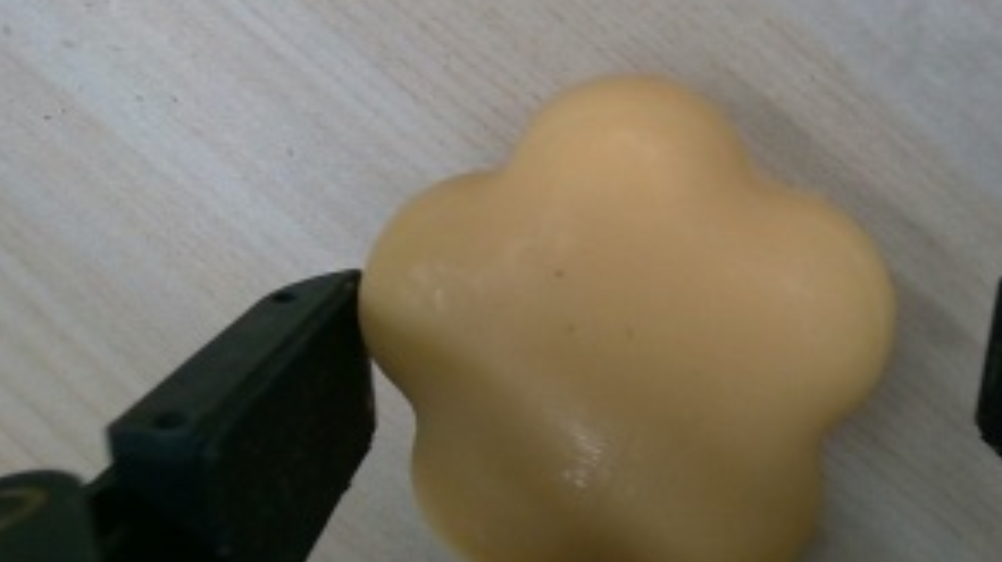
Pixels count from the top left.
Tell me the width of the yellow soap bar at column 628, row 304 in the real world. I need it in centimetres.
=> 5.9 centimetres
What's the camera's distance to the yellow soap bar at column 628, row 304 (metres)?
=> 0.080 metres
